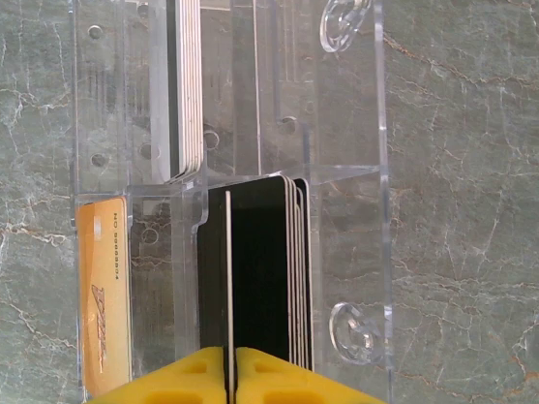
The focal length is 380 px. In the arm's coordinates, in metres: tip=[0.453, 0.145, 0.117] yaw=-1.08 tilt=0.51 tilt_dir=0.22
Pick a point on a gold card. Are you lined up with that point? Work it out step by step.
Gold card: pixel (104, 304)
Where the gripper would land: (204, 301)
Offset right in the picture: about -0.042 m
Offset up in the picture: about 0.006 m
Picture right, in the arm's axes = (cos(yaw), sin(yaw)) = (cos(-1.08), sin(-1.08)) = (0.471, -0.882)
Picture up, in the arm's axes = (-sin(yaw), cos(yaw)) = (0.882, 0.471)
Move = offset right * picture right + offset up * picture up = -0.042 * (0.471, -0.882) + 0.006 * (0.882, 0.471) = (-0.014, 0.040) m
New position = tip + move = (0.453, 0.145) + (-0.014, 0.040) = (0.439, 0.185) m
Distance to move = sqrt((-0.014)^2 + 0.040^2) = 0.042 m
Lined up (within 0.02 m)? 0.042 >= 0.02, so no
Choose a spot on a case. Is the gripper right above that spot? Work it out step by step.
Case: pixel (345, 110)
Where the gripper would land: (204, 301)
Offset right in the picture: about 0.076 m
Offset up in the picture: about 0.100 m
Picture right, in the arm's axes = (cos(yaw), sin(yaw)) = (cos(-1.08), sin(-1.08)) = (0.471, -0.882)
Picture up, in the arm's axes = (-sin(yaw), cos(yaw)) = (0.882, 0.471)
Move = offset right * picture right + offset up * picture up = 0.076 * (0.471, -0.882) + 0.100 * (0.882, 0.471) = (0.124, -0.020) m
New position = tip + move = (0.453, 0.145) + (0.124, -0.020) = (0.577, 0.125) m
Distance to move = sqrt(0.124^2 + (-0.020)^2) = 0.126 m
Lined up (within 0.02 m)? 0.126 >= 0.02, so no
